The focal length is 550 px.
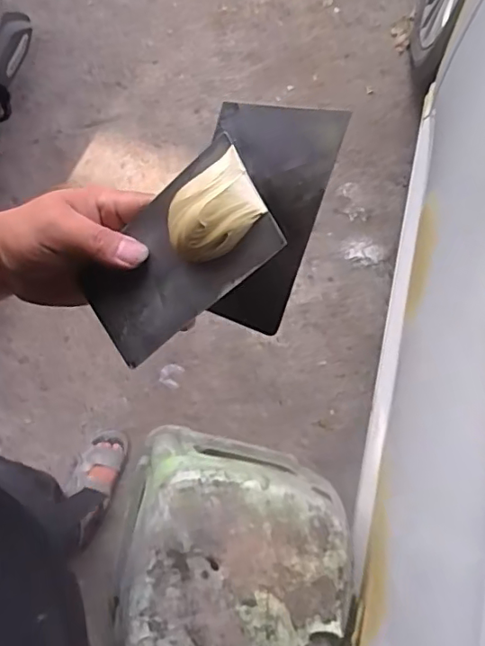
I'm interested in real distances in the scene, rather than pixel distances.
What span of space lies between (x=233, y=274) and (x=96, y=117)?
1.572 meters

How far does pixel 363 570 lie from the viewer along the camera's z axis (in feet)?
2.913

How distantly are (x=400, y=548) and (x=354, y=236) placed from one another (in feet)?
2.925

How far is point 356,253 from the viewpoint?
5.049 feet

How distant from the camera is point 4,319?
4.477 ft

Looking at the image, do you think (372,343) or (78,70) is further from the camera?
(78,70)

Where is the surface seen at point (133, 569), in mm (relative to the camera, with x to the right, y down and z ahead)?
(-156, 342, 805)

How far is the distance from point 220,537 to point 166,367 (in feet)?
2.120

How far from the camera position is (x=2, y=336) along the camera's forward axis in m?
1.379

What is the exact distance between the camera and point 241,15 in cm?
178.7

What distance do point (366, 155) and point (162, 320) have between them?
147.6cm

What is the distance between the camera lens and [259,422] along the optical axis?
4.677ft

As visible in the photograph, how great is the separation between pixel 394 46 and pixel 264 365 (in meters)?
1.136

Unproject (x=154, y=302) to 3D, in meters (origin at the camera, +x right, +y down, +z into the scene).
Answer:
(-0.056, -0.013, 0.342)

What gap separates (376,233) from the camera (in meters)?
1.552

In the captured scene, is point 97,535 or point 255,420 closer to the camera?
point 97,535

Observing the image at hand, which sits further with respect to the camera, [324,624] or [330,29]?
[330,29]

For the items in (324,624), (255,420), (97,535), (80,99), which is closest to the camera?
(324,624)

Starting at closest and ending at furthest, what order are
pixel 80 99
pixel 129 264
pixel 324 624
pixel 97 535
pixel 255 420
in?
pixel 129 264 → pixel 324 624 → pixel 97 535 → pixel 255 420 → pixel 80 99

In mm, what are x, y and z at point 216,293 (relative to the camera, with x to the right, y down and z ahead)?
(-16, -18, 326)

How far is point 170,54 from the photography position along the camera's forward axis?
171.8cm

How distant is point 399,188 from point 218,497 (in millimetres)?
1090

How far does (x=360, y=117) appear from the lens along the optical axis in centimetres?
169.3
